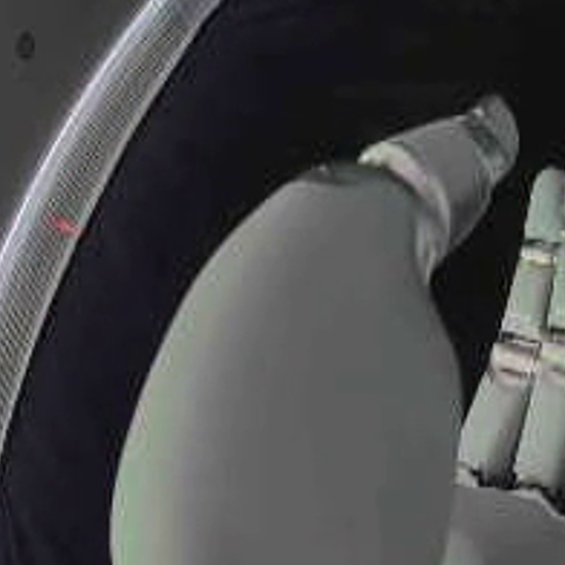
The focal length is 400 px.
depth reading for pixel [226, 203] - 31 inches
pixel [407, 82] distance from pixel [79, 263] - 36 inches
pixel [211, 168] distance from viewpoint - 34 inches
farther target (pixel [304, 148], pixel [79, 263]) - pixel [79, 263]
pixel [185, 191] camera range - 35 inches
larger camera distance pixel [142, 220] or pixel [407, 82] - pixel [142, 220]
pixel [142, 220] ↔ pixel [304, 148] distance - 17 inches
